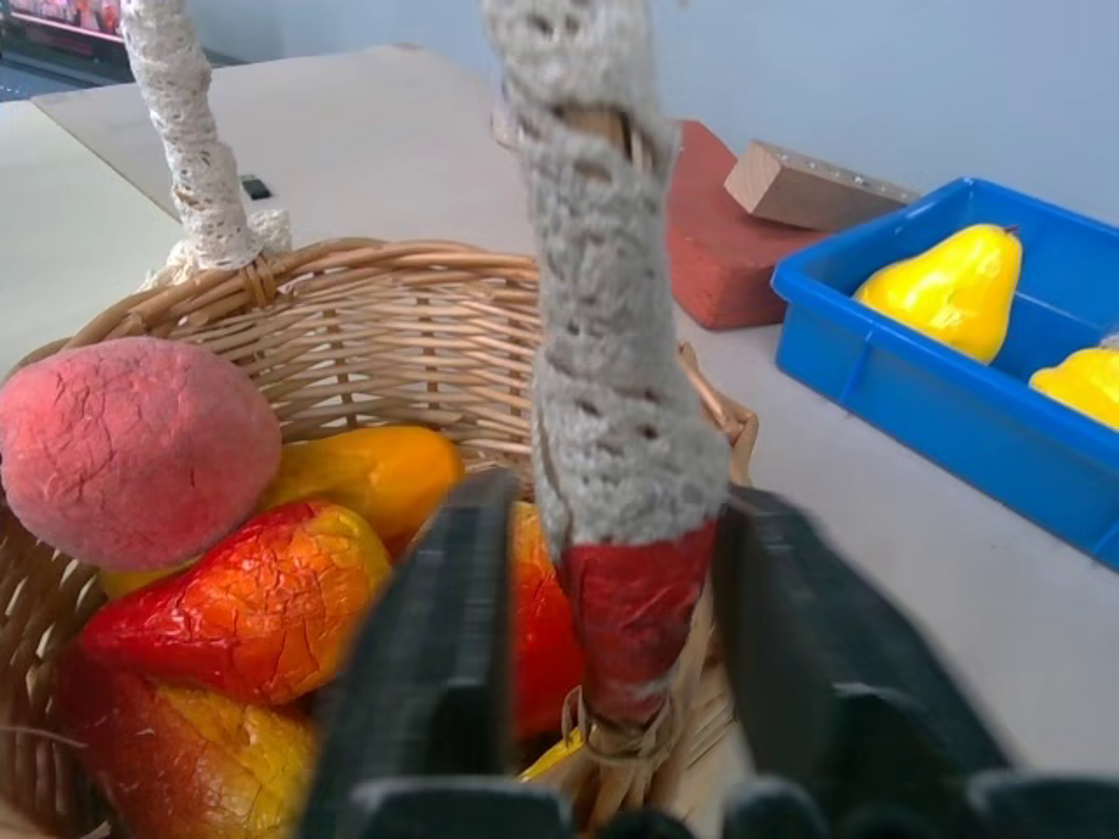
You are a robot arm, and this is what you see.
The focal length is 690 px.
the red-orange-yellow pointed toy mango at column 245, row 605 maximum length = 59 mm
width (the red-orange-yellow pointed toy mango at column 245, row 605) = 40 mm
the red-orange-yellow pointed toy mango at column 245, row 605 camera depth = 154 mm
